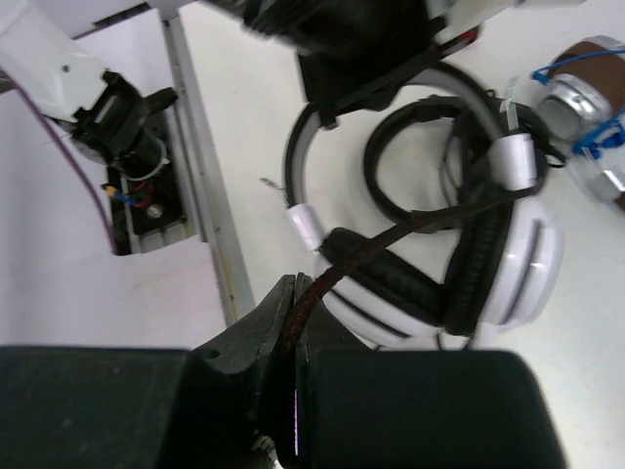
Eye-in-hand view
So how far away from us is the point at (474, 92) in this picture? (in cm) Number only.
23.9
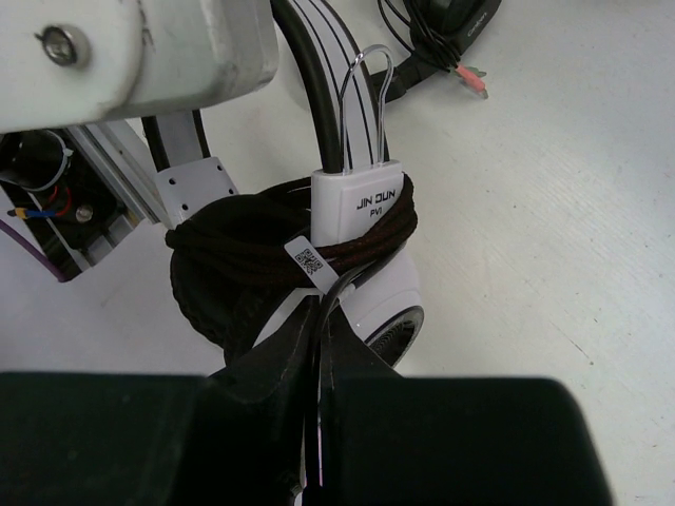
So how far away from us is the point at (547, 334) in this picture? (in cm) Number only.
31.7
